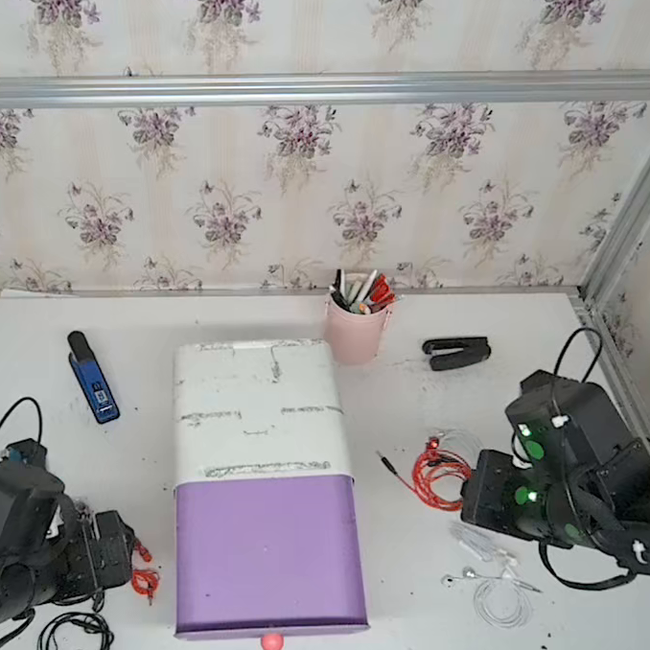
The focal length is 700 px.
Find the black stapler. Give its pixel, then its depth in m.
(468, 349), 1.130 m
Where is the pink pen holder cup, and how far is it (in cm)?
(359, 308), 104.3 cm
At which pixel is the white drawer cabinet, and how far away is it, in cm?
(238, 407), 79.7 cm
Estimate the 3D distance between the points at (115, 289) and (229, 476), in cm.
60.5
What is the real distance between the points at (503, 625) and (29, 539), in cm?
61.8
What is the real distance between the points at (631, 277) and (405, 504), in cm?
75.6
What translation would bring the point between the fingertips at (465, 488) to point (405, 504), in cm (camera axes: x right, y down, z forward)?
-5.8, 1.8, 1.0
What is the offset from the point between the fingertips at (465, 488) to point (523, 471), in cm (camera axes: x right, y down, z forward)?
1.4, -3.4, -10.8
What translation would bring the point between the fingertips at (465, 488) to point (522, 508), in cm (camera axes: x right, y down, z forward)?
0.5, -0.7, -13.0
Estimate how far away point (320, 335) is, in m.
1.162
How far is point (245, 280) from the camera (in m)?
1.249
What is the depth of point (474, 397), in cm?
109.6
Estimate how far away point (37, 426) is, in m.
0.611
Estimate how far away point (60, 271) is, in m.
1.235
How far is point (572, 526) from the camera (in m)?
0.517
